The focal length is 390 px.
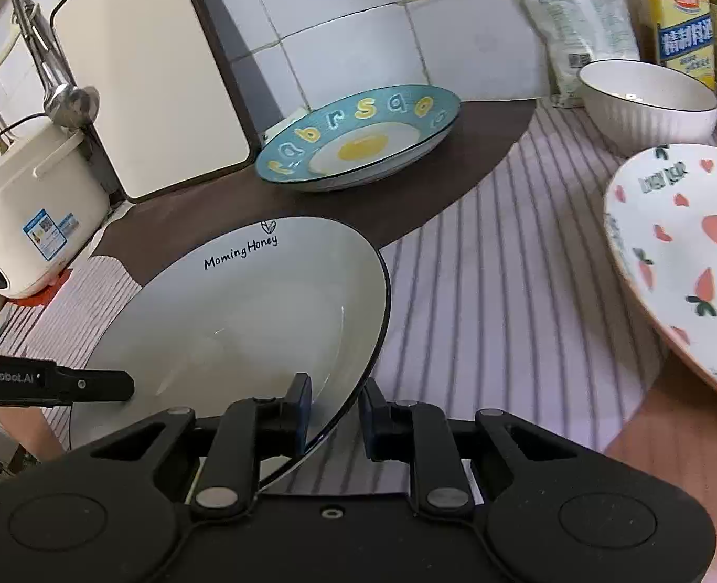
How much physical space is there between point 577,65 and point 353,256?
30.0cm

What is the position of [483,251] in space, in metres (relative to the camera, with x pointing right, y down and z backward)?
(0.073, -0.024, -0.219)

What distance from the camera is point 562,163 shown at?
0.255 meters

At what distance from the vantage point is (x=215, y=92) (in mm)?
388

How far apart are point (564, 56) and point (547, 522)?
0.390 metres

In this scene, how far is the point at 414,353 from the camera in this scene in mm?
186

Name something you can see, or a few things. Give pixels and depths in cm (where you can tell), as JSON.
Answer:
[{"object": "pink-hearted plate", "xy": [695, 269]}, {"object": "blue egg plate", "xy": [359, 144], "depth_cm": 36.6}]

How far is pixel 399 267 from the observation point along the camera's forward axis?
0.231 m

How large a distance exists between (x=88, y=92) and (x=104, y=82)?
38 mm

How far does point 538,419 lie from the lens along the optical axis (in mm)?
142

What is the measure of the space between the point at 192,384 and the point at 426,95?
34.3 cm

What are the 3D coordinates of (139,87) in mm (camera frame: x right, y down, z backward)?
(-282, -270, -401)

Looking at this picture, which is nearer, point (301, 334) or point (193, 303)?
point (301, 334)

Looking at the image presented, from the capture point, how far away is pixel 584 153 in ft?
0.843

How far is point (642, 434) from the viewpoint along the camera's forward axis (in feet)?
0.389

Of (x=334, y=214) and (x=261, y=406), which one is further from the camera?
(x=334, y=214)

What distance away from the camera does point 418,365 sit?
18.0 cm

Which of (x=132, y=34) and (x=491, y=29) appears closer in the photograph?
(x=491, y=29)
